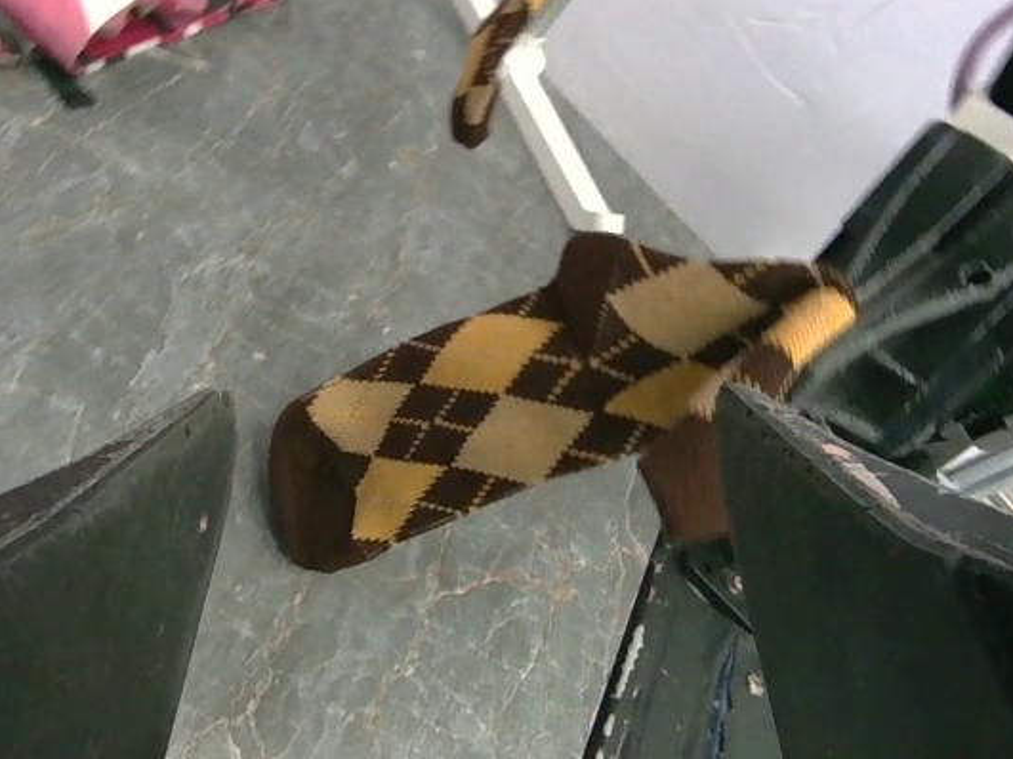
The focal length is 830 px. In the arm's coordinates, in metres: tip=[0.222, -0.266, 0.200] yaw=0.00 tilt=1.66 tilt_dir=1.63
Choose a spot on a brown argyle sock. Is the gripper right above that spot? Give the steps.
Brown argyle sock: at (529, 391)
Going straight down, the gripper lands at: (136, 721)
Gap right in the image ≈ 0.074 m
Gap up in the image ≈ 0.089 m
Image right, in the arm's axes = (cos(yaw), sin(yaw)) = (cos(0.00), sin(0.00)) = (1.000, 0.000)
Image up, in the arm's axes = (-sin(yaw), cos(yaw)) = (0.000, 1.000)
Move = gap right × image right + gap up × image up = 0.074 × (1.000, 0.000) + 0.089 × (0.000, 1.000) = (0.074, 0.089) m
Target = tip + move = (0.222, -0.266) + (0.074, 0.089) = (0.296, -0.177) m
Distance to move = √(0.074² + 0.089²) = 0.116 m
Lined up (within 0.02 m)? 0.116 ≥ 0.02, so no
